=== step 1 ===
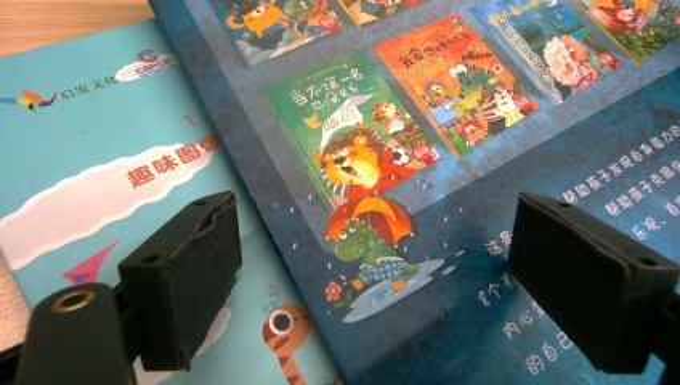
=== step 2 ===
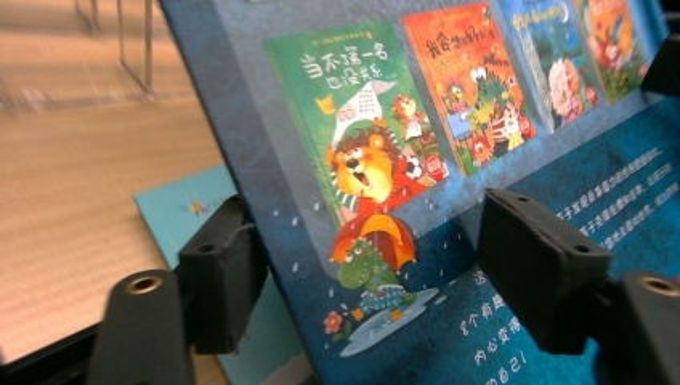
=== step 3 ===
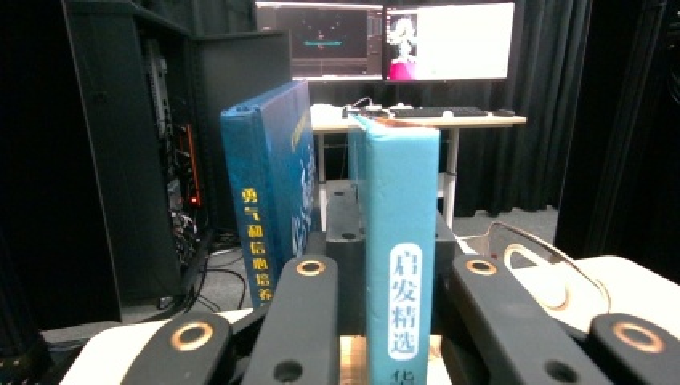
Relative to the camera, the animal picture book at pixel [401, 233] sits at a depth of six centimetres.
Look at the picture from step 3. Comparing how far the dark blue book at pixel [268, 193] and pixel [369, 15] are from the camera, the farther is pixel [369, 15].
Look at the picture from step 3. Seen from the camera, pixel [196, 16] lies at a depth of one hundred seventy-two centimetres.
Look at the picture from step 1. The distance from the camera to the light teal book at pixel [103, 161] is eleven centimetres.
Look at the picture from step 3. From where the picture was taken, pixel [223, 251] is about one hundred ninety-five centimetres away.
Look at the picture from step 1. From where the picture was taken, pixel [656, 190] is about eleven centimetres away.
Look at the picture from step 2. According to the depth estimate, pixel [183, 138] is twenty-four centimetres from the camera.
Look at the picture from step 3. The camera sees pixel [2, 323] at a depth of one hundred centimetres.
